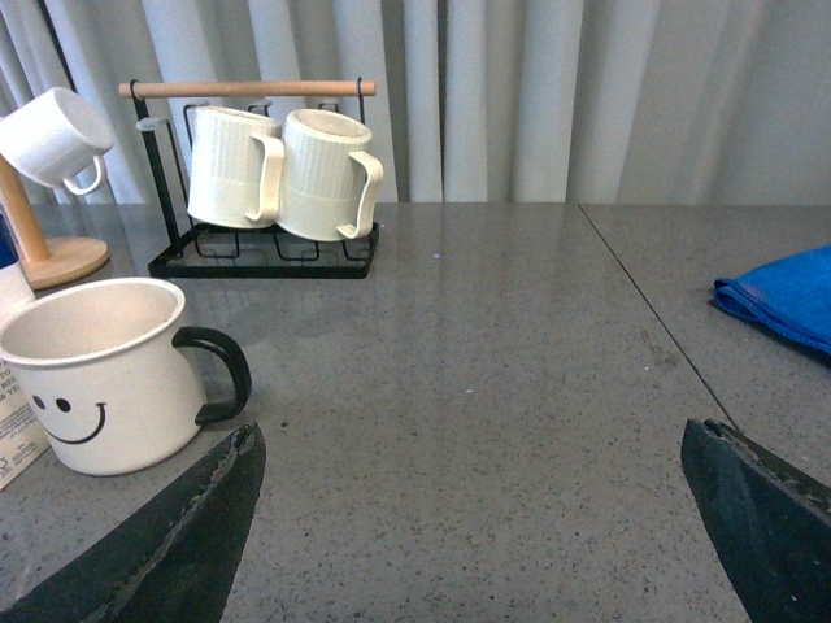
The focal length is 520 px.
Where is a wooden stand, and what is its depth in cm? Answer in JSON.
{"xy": [53, 262], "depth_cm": 54.8}
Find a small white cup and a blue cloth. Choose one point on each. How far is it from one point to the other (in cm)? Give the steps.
Small white cup: pixel (238, 148), depth ≈ 45.1 cm
Blue cloth: pixel (783, 295), depth ≈ 42.4 cm
Offset in the image plane ≈ 47.8 cm
Depth offset = 45.1 - 42.4 = 2.7 cm
Straight-line distance = √(offset in the image plane² + depth offset²) = √(47.8² + 2.7²) = 47.9 cm
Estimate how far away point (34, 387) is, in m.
0.258
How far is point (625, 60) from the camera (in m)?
0.646
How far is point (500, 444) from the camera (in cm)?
31.8
